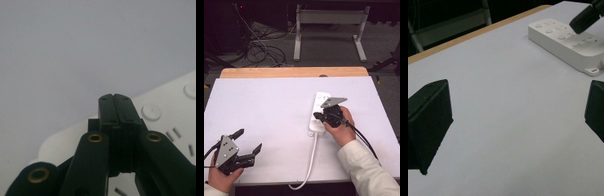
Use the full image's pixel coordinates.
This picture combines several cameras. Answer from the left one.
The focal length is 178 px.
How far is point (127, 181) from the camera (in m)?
0.09
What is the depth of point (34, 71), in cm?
19.1
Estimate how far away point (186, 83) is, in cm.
14.5
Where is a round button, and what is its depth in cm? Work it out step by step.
Pixel: (152, 111)
Edges: (141, 112), (161, 112)
Size in pixels = 161 − 141 = 20 px
True size ≈ 1.4 cm
Distance = focal length × true size ÷ size in pixels = 178 × 1.4 ÷ 20 = 12.5 cm
